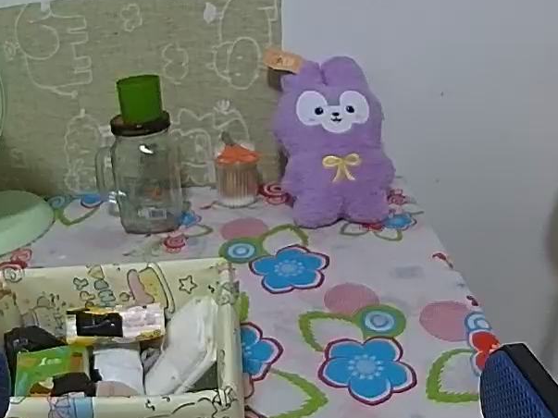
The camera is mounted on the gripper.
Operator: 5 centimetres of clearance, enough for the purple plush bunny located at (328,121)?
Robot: No.
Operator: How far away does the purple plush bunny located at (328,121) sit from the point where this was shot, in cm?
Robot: 68.3
